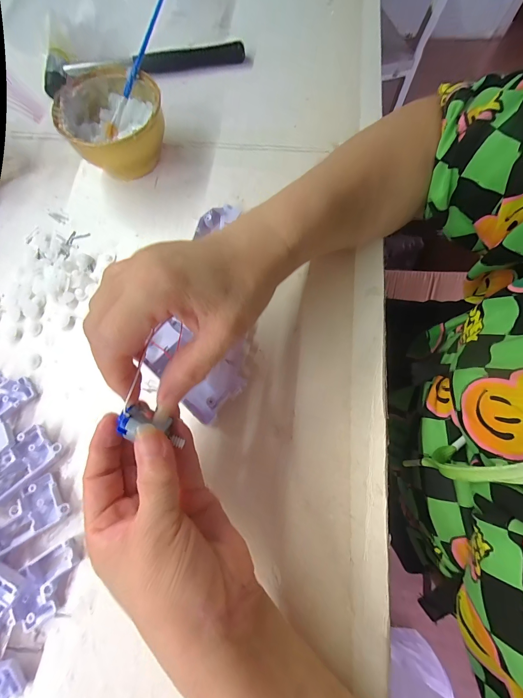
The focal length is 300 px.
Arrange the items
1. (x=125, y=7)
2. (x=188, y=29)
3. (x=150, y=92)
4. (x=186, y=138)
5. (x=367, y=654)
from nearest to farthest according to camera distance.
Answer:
(x=367, y=654), (x=150, y=92), (x=186, y=138), (x=188, y=29), (x=125, y=7)

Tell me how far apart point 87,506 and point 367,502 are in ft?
0.598

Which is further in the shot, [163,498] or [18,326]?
[18,326]

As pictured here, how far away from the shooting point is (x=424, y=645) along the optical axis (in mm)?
721

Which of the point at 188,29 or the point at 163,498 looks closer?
the point at 163,498

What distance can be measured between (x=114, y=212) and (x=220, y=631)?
344 mm

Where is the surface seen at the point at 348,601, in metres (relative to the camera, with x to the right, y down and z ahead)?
(0.058, 0.169, 0.201)

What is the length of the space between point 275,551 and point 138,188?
35.8 centimetres

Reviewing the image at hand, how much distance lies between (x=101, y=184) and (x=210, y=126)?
0.458 feet

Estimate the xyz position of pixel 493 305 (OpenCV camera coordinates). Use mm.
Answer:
(185, -34, 240)

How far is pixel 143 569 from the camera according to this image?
13.3 cm

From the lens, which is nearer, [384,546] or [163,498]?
[163,498]

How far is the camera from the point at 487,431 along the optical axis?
0.214 metres

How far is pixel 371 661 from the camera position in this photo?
0.188 metres

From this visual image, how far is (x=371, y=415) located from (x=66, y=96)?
0.403 meters

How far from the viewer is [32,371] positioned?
0.255 m

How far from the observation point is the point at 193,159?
0.316 metres

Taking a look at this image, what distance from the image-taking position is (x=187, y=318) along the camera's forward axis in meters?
0.153

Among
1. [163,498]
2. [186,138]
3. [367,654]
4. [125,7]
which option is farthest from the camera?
[125,7]

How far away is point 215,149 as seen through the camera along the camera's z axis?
1.052 feet

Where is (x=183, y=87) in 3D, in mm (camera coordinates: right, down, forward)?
(-94, -316, 356)

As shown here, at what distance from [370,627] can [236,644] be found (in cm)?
11.1

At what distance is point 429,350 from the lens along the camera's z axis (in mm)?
341
